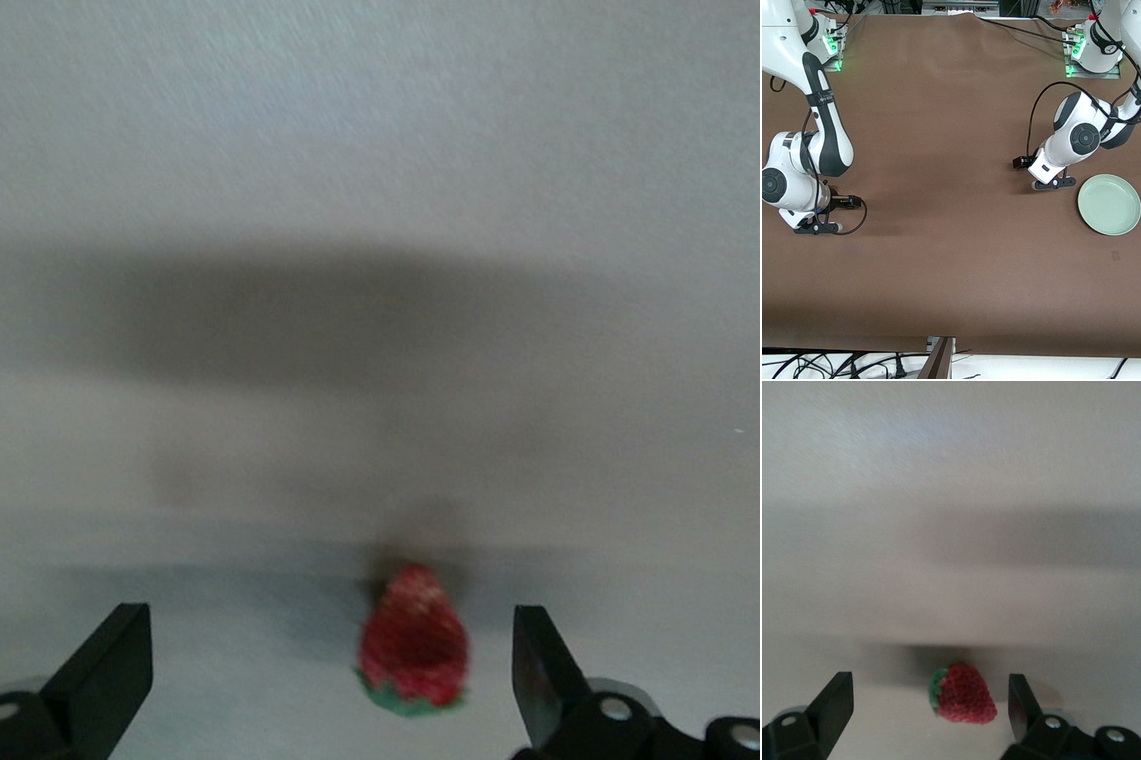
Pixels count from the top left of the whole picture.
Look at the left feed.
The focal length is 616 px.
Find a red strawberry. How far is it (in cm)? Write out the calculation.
Location: (416, 642)
Edges: (406, 700), (430, 568)
Apparent size = √((430 - 406)² + (700 - 568)²) = 134 px
Real size ≈ 3.3 cm
Depth = focal length × real size / apparent size = 616 × 3.3 / 134 = 15.2 cm
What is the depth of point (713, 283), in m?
0.151
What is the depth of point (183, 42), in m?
0.122
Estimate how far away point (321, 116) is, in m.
0.129
